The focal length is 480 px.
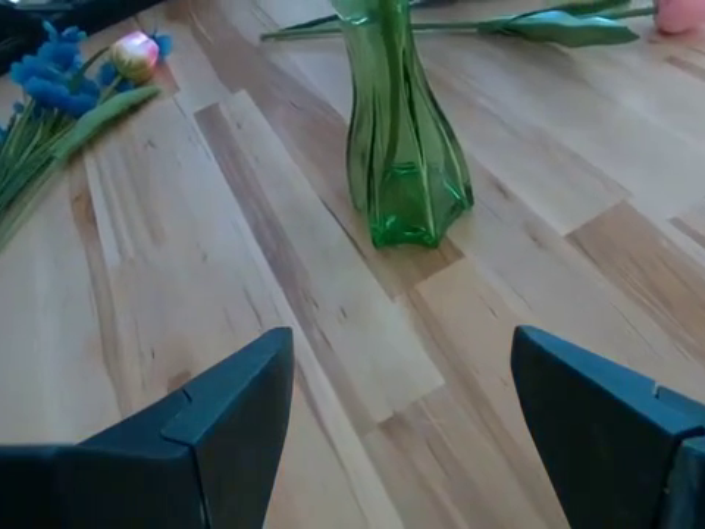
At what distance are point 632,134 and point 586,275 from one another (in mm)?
99

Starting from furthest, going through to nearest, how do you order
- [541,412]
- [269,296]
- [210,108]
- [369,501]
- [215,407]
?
[210,108]
[269,296]
[369,501]
[541,412]
[215,407]

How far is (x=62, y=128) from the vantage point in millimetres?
382

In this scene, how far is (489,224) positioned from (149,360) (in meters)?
0.19

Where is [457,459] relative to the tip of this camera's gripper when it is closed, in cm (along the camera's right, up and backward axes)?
(2.8, -5.8, -7.7)

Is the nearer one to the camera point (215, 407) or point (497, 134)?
point (215, 407)

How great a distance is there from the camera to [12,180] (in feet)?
1.17

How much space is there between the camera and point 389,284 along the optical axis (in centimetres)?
23.9

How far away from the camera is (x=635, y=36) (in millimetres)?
280

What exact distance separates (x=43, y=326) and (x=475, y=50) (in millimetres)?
328

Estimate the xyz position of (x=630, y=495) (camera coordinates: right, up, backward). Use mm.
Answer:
(39, -33, -65)

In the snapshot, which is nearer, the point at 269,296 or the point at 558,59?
the point at 269,296

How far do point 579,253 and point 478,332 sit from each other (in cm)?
6.4

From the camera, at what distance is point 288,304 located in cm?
24.6

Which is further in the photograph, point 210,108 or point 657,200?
point 210,108

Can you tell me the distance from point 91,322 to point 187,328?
6.2cm

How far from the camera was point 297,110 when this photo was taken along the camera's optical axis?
33.9 centimetres

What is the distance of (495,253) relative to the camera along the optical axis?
23.5 centimetres

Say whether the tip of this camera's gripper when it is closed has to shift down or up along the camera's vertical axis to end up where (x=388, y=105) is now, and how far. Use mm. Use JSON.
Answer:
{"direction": "up", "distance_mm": 85}

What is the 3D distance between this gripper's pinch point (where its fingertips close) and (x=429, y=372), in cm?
10.6

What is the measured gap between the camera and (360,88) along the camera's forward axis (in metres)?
0.20

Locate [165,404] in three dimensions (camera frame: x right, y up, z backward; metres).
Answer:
(-0.027, -0.020, -0.070)

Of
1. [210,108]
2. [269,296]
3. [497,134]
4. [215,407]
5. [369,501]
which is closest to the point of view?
[215,407]

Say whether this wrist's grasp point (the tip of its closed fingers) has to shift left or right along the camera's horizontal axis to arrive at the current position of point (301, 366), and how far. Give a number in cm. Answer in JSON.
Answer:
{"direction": "left", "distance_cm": 3.7}

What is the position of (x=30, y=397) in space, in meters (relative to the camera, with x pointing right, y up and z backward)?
(-0.167, -0.069, -0.250)

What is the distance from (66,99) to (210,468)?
41.0 cm

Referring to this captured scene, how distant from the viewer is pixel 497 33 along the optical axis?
339 mm
